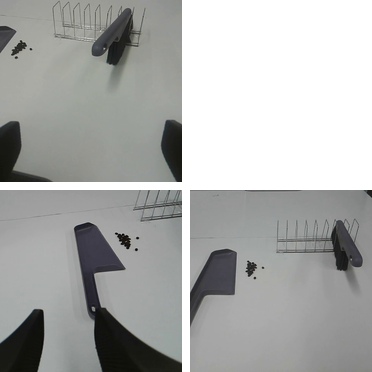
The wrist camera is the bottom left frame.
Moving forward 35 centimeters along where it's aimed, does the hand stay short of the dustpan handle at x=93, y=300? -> no
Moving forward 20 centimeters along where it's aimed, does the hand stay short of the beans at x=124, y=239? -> yes
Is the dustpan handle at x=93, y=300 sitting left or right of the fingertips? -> right
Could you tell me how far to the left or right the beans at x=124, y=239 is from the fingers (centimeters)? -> right: 14.0 centimeters
